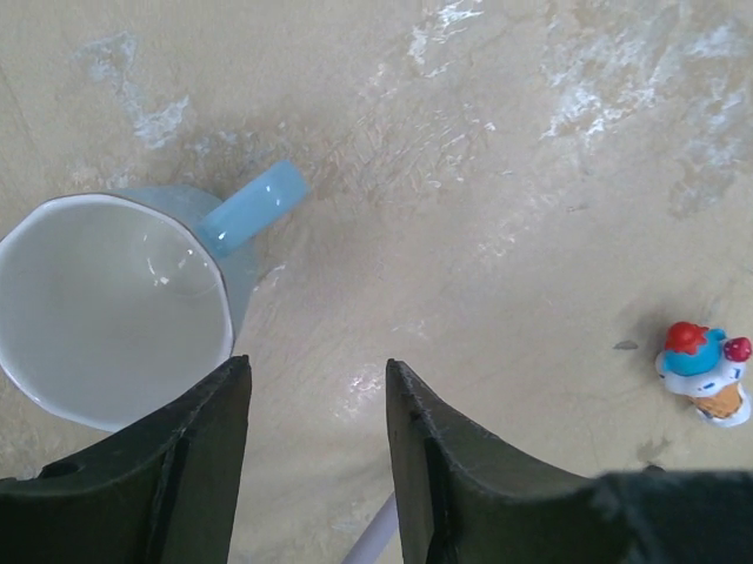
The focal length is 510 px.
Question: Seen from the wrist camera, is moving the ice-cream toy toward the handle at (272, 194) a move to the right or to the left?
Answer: Left

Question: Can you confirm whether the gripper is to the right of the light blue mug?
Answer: Yes

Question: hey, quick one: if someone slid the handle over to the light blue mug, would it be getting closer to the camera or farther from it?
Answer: Farther

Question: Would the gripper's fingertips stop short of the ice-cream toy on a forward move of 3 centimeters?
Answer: Yes

